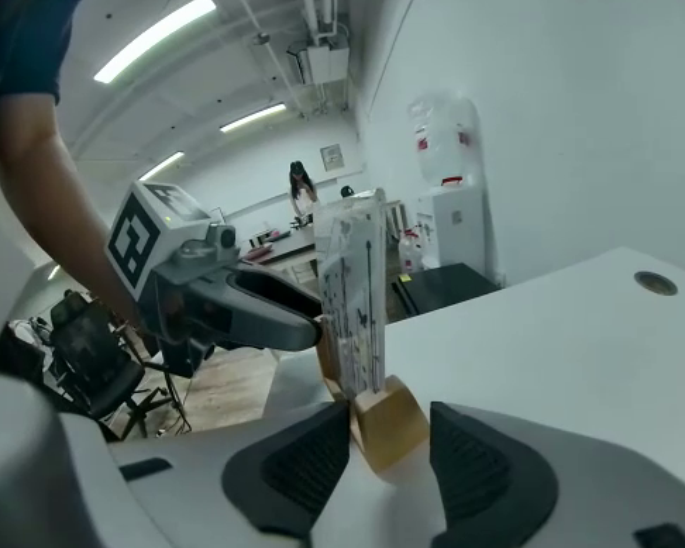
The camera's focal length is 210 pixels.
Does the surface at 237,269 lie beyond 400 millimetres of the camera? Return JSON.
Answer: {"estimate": false}
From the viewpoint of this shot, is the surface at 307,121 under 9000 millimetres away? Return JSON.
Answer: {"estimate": true}
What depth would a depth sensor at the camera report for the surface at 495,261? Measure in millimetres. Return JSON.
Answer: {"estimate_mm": 943}
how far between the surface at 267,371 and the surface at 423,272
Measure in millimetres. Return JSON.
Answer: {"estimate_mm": 1321}
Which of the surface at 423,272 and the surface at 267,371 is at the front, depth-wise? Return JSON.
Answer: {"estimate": "surface at 423,272"}
